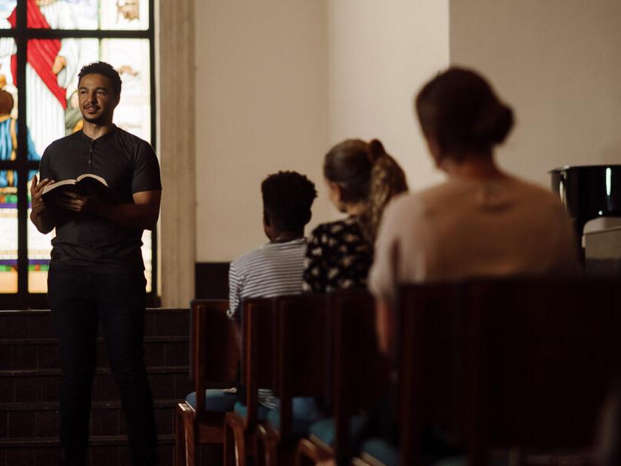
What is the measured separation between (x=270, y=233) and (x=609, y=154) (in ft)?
11.5

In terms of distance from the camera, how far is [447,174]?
11.6 feet

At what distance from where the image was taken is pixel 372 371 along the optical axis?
12.6 feet

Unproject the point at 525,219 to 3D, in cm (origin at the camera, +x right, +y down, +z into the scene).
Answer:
(42, -3, 337)

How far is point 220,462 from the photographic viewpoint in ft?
29.4

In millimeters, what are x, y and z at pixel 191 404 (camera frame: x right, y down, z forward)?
(-448, 644, 6454)

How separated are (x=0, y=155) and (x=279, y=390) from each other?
31.6 ft

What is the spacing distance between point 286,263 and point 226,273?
25.5 feet

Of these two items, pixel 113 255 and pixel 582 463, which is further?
pixel 113 255

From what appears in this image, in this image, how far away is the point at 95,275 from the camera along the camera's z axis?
645 centimetres

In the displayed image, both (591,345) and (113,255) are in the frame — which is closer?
(591,345)

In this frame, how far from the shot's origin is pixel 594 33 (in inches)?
356

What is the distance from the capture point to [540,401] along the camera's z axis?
9.12 feet

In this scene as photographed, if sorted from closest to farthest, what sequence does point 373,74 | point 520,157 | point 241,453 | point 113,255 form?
point 241,453 → point 113,255 → point 520,157 → point 373,74

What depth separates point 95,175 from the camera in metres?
6.48

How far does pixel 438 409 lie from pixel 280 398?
63.8 inches

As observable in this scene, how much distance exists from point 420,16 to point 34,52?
5201mm

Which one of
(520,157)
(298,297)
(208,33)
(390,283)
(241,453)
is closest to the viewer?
(390,283)

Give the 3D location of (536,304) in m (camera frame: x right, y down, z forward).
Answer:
(0.36, 0.11, 2.73)

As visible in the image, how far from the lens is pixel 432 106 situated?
136 inches

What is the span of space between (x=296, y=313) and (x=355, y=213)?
0.72 metres

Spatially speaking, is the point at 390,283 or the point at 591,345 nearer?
the point at 591,345

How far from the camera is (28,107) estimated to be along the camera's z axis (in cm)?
1379
